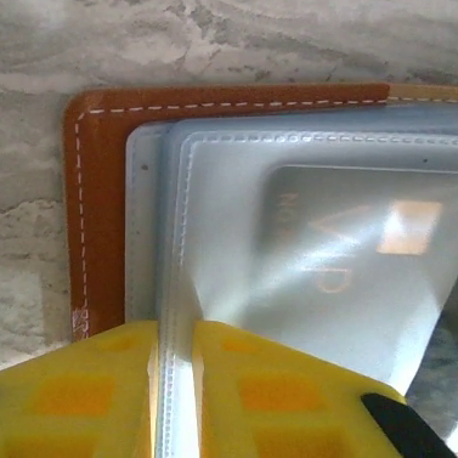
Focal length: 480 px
Figure out the distance from the fingertips to the leather cover at pixel (102,117). Roughly is fine. Say it as you would aloud.

Five centimetres

